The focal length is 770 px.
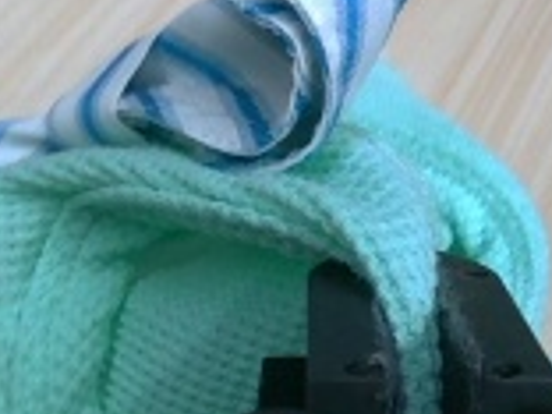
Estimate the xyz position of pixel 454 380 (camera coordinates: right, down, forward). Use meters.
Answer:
(0.020, 0.019, 0.084)

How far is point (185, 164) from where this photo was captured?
10.8cm

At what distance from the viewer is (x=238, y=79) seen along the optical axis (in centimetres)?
11.2

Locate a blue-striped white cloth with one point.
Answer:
[274, 19]

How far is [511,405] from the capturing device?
0.075 metres

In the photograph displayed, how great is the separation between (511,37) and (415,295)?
0.502 ft

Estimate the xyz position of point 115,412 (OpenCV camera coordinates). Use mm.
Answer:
(-26, 34, 125)

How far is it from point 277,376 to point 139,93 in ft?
0.152

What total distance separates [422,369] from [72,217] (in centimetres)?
5.8

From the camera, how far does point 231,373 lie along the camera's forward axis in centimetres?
11.9

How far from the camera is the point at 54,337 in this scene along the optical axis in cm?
11.8

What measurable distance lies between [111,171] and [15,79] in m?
0.100

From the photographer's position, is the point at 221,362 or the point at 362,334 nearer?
the point at 362,334

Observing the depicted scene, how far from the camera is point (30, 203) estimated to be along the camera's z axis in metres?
0.116

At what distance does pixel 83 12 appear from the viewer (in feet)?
0.693

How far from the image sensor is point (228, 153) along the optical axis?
10.9cm
